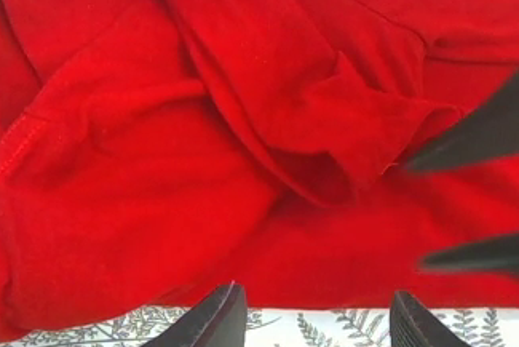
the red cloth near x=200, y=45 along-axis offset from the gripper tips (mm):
146
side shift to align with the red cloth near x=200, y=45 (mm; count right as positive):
-49
